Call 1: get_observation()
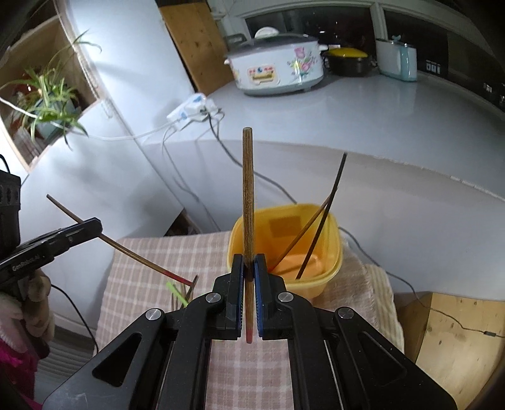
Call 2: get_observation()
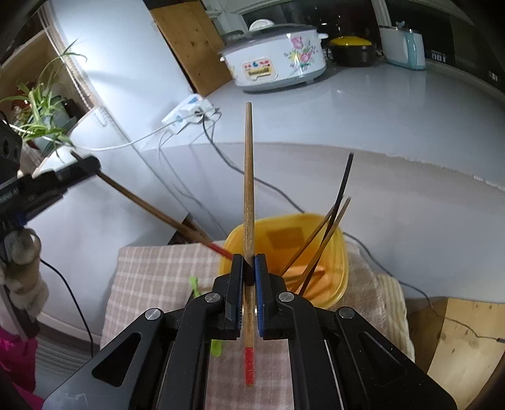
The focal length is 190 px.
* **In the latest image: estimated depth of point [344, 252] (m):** 0.177
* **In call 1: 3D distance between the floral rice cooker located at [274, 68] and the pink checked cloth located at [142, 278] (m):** 0.593
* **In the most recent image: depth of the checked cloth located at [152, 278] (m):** 0.412
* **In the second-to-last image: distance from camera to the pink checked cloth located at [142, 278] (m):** 0.412
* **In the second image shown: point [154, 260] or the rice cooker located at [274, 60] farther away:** point [154, 260]
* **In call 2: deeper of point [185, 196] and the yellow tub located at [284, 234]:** point [185, 196]
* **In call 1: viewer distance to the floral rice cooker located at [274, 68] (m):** 0.354
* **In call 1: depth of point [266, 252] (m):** 0.333
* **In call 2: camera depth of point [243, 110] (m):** 0.374
